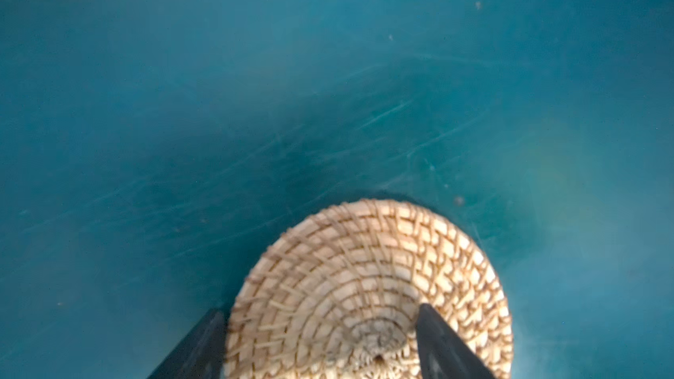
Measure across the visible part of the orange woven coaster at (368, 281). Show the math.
Actual size: about 9.0 cm
Edges: (241, 288), (502, 288)
Apparent size = 502 - 241 = 261 px
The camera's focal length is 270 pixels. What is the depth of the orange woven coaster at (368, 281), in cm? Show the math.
Depth = focal length * actual size / apparent size = 270 * 9.0 / 261 = 9.3 cm
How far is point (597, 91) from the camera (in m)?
0.102
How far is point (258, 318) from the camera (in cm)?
8.7
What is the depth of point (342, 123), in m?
0.097
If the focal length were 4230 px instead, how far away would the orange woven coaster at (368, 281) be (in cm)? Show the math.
Depth = focal length * actual size / apparent size = 4230 * 9.0 / 261 = 145.9 cm
